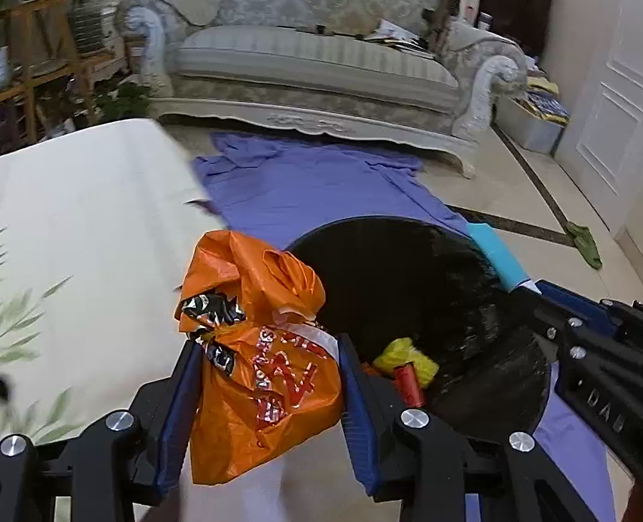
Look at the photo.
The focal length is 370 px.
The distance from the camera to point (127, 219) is 8.9in.
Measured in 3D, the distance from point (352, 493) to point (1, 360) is 7.4in.
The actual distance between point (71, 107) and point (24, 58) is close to 13.8in.
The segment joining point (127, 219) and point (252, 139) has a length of 57.5in.
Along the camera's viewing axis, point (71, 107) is 44.3in out.
